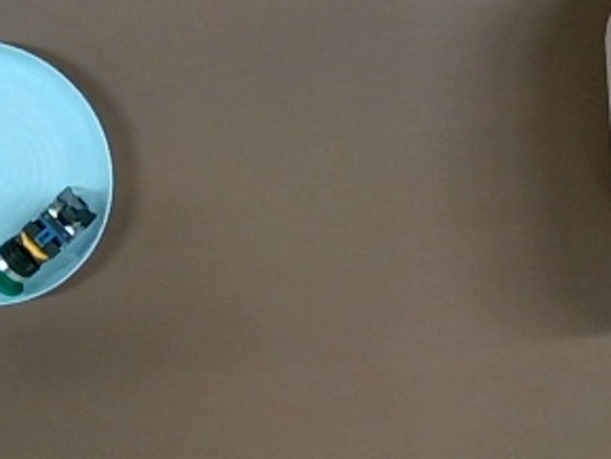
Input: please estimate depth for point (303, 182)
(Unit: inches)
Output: 22.6 inches
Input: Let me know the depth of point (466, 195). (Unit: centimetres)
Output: 57.6 centimetres
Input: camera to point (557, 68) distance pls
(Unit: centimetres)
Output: 55.6 centimetres
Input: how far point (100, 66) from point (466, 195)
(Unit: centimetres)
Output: 26.9 centimetres
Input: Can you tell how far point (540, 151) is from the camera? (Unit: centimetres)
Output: 56.9 centimetres
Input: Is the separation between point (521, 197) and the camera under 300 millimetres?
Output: no
